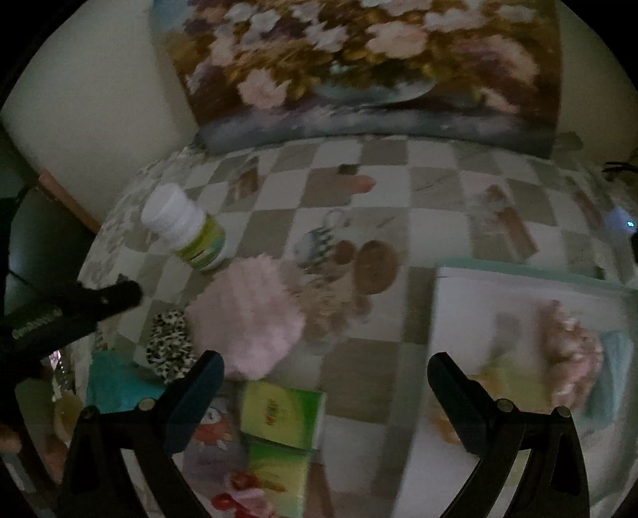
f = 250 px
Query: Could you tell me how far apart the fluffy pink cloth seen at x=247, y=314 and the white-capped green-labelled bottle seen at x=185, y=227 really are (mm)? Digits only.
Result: 107
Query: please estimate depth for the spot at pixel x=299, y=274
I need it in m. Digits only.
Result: 0.233
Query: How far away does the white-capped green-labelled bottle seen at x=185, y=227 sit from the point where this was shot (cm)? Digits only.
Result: 20.5
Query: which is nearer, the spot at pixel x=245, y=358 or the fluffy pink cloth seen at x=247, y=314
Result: spot at pixel x=245, y=358
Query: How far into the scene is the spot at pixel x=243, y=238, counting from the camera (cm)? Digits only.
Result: 27.4
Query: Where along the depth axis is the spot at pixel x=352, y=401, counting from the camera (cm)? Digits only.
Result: 17.4
